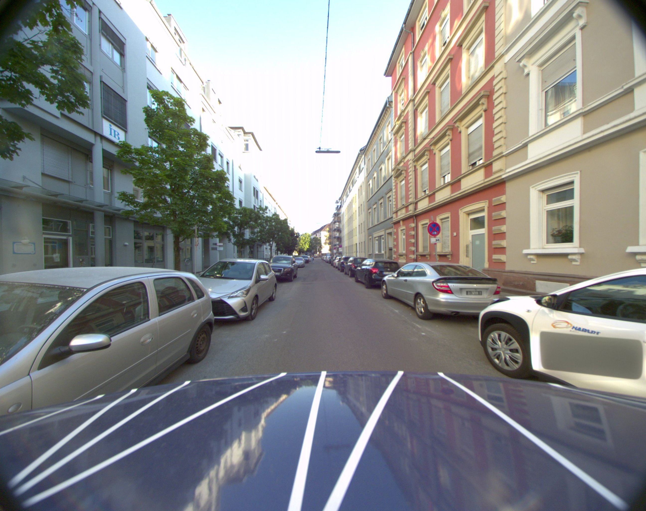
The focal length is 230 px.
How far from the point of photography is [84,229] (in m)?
11.7

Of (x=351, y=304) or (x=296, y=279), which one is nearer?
(x=351, y=304)

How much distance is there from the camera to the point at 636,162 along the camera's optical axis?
189 inches

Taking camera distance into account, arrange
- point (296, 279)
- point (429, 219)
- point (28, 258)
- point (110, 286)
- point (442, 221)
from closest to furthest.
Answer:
point (110, 286) < point (28, 258) < point (442, 221) < point (429, 219) < point (296, 279)

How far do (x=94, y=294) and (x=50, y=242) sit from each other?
13.0 metres

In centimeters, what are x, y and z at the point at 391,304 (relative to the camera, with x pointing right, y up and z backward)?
(236, -160, -792)

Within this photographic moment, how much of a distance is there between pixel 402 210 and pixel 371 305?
11529 millimetres

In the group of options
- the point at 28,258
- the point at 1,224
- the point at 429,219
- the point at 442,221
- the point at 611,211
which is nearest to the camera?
the point at 611,211

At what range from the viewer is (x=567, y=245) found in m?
6.46

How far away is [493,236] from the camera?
867 centimetres

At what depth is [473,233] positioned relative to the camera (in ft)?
33.4

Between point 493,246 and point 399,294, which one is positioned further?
point 493,246

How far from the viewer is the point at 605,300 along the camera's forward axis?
79.4 inches

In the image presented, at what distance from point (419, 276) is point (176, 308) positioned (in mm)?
5574

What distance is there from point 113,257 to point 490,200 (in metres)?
17.1

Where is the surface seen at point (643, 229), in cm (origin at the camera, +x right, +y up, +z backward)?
(658, 59, -469)

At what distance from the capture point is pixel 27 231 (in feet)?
25.5

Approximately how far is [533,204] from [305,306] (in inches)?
310

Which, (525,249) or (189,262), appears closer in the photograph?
(525,249)

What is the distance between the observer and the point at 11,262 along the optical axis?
24.2 feet

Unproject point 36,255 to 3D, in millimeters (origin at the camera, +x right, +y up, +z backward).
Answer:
(-10214, 75, -8044)

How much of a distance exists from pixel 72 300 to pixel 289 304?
20.5 ft

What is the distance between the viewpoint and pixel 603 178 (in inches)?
210
